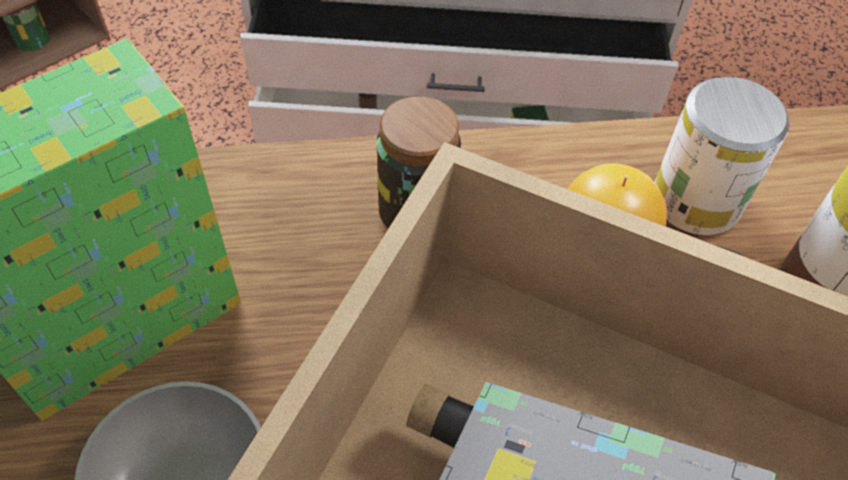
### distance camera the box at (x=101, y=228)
48.3 centimeters

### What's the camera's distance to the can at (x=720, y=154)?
60.0 centimeters

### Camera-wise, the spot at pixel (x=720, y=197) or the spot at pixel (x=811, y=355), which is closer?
the spot at pixel (x=811, y=355)

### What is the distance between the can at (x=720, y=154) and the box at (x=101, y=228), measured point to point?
41.8 centimeters

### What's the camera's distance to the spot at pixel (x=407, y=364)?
60.2 centimeters

